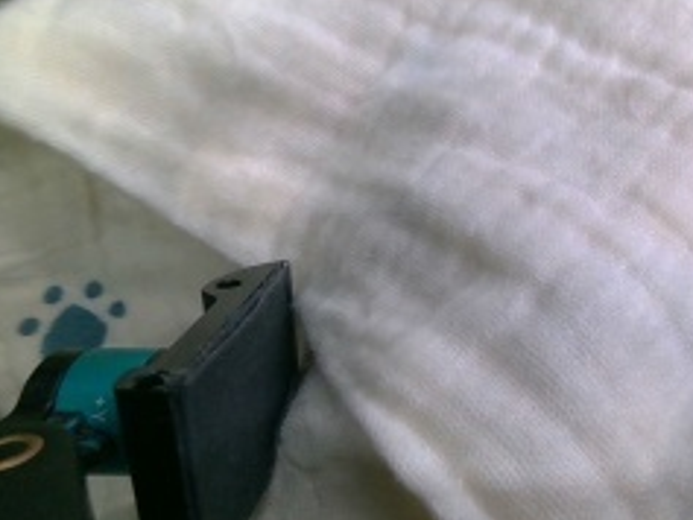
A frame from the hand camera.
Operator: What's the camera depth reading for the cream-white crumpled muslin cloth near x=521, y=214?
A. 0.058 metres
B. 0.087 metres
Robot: B. 0.087 metres
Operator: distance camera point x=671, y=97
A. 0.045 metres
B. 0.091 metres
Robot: B. 0.091 metres
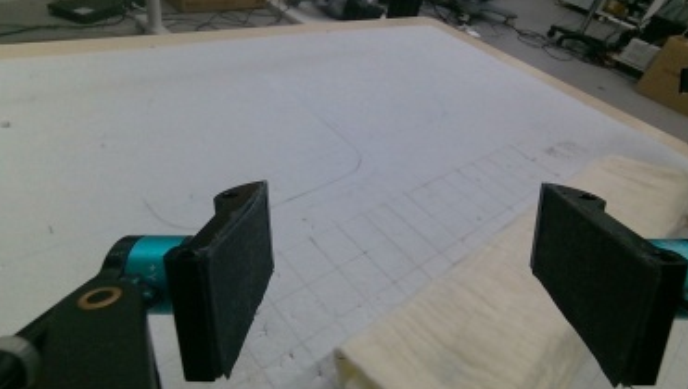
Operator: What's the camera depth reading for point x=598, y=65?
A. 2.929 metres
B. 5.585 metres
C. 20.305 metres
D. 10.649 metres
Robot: A. 2.929 metres
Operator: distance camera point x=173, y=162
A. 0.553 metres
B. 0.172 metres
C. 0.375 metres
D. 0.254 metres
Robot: D. 0.254 metres
